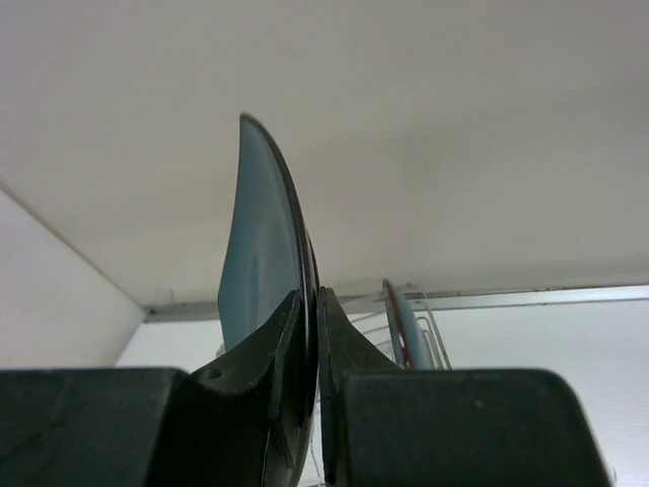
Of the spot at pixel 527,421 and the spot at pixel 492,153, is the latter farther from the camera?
Yes
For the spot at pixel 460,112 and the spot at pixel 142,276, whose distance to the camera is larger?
The spot at pixel 142,276
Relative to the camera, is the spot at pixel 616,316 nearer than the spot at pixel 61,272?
Yes
